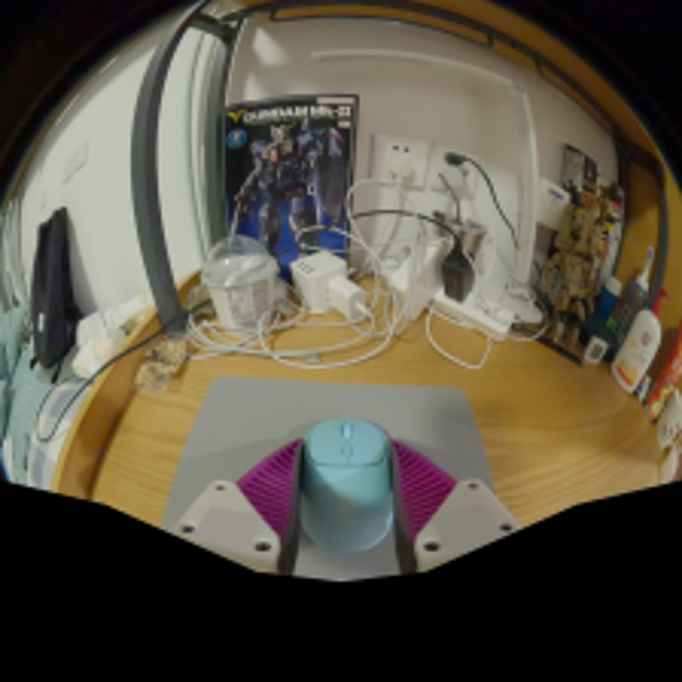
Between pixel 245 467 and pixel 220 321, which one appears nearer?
pixel 245 467

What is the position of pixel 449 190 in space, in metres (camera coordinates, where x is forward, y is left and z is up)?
(0.353, -0.173, 0.241)

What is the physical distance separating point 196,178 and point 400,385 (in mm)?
458

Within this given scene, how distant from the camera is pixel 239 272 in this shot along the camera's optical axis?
0.279 metres

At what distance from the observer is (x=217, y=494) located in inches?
3.45

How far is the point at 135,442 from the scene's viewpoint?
7.24 inches

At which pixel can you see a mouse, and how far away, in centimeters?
(348,482), 12.2 centimeters

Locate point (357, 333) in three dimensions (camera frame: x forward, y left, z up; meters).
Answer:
(0.327, -0.020, 0.008)

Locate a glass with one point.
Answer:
[239,293]

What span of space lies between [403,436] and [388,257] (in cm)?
33.3

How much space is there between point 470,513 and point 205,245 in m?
0.520

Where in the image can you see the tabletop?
(528, 418)

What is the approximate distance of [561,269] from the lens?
0.332 metres

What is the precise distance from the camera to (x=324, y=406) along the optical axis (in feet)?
0.790

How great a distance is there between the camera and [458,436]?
215 millimetres

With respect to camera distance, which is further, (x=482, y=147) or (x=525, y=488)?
(x=482, y=147)

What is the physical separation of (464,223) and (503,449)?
0.315 m

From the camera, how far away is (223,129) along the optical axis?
254mm

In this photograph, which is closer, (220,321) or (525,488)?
(525,488)

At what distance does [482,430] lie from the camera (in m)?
0.219

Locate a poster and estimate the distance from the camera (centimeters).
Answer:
[296, 159], 29.3 centimeters
